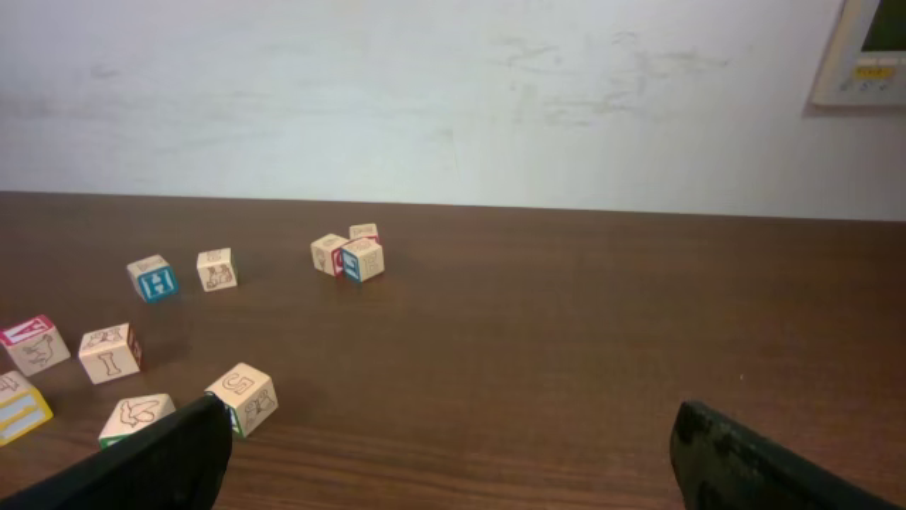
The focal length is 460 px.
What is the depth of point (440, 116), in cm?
57.5
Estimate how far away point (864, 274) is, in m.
0.464
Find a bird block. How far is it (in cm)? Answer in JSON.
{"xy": [244, 388], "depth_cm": 29.6}
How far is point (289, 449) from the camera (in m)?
0.289
